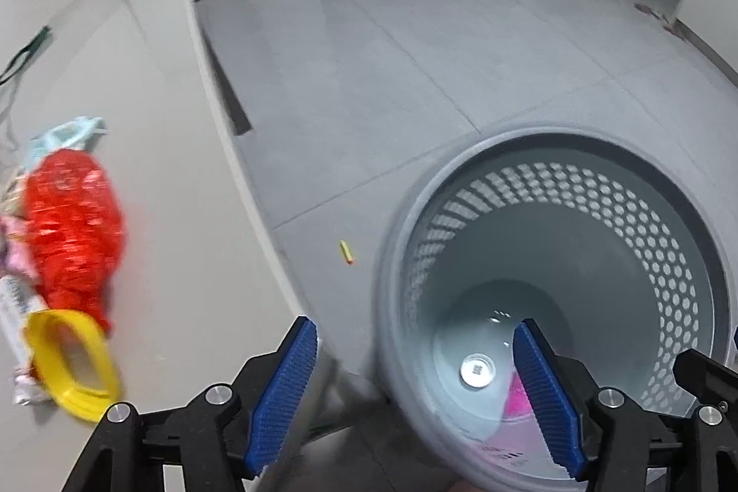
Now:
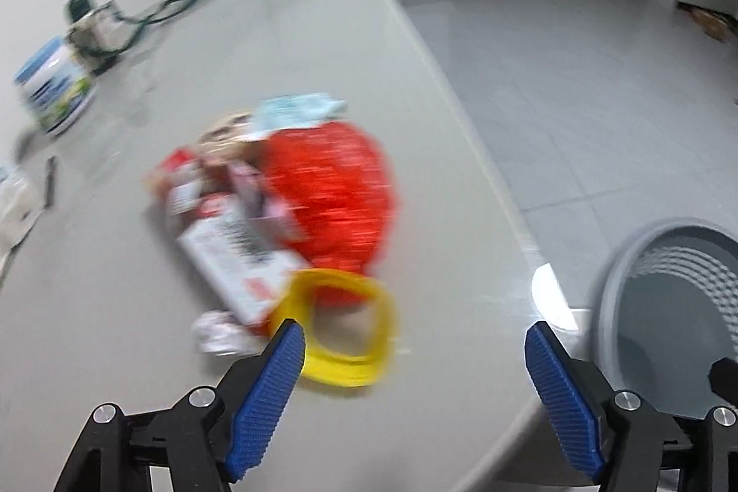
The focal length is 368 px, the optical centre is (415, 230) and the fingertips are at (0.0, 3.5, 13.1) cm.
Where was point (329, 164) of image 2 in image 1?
[47, 199]
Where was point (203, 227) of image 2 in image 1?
[0, 287]
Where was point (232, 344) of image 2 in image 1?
[24, 393]
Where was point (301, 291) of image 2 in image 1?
[40, 333]
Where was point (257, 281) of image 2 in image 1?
[24, 330]
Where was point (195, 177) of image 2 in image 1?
out of view
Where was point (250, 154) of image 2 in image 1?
[22, 204]
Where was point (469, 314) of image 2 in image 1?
[214, 321]
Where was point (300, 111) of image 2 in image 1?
[48, 146]
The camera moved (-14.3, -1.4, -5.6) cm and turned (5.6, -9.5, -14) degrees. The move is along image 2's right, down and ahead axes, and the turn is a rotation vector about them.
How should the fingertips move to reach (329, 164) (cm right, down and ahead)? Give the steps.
Match in image 1: (47, 199)
Lens distortion: too large to triangulate
Depth by eye ≈ 24.2 cm
Right of the camera ≈ -5.9 cm
Down from the camera ≈ -4.4 cm
Offset = (right, down, depth) − fingertips = (-5.9, -4.4, 24.2) − (0.0, 3.5, 13.1) = (-5.9, -7.9, 11.1) cm
Would closing now pinch that exact spot? no
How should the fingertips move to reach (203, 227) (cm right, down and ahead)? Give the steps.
Match in image 1: (0, 287)
Lens distortion: too large to triangulate
Depth by eye ≈ 24.6 cm
Right of the camera ≈ -16.1 cm
Down from the camera ≈ -0.2 cm
Offset = (right, down, depth) − fingertips = (-16.1, -0.2, 24.6) − (0.0, 3.5, 13.1) = (-16.1, -3.7, 11.5) cm
Would closing now pinch that exact spot? no
